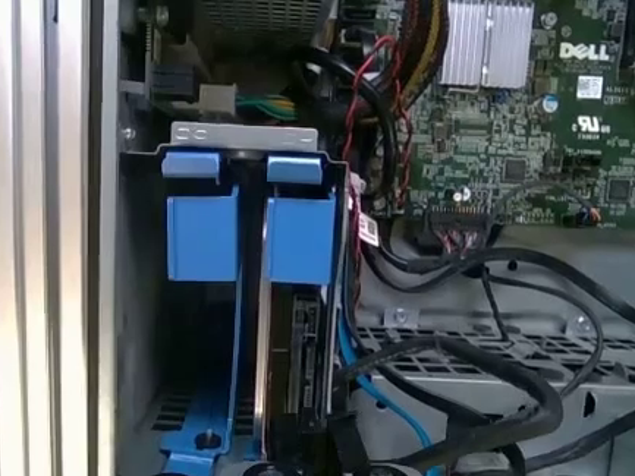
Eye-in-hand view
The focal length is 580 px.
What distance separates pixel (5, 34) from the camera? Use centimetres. 31.8 centimeters.
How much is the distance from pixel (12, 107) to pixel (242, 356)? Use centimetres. 21.4 centimeters.
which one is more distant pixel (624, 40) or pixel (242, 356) Pixel (624, 40).
